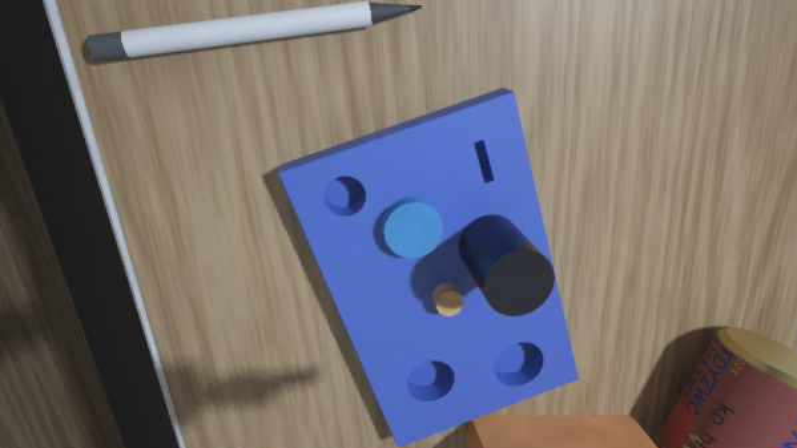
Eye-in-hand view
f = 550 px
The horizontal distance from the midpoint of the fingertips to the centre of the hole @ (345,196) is 5 centimeters.
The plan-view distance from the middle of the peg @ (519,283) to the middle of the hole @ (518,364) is 8 centimeters.
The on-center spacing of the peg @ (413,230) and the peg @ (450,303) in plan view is 5 centimeters.
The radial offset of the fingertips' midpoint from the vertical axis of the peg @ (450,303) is 4 centimeters.
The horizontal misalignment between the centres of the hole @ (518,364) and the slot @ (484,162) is 13 centimeters.
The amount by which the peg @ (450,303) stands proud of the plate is 1 centimeter.
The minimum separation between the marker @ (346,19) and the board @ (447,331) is 5 centimeters.
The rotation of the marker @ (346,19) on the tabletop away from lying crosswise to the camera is 8°.
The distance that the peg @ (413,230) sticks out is 1 centimeter.
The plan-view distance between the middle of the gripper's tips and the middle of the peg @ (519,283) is 6 centimeters.
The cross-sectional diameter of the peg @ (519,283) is 3 centimeters.
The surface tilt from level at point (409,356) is 0°.
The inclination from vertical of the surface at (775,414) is 57°.
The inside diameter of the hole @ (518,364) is 3 centimeters.
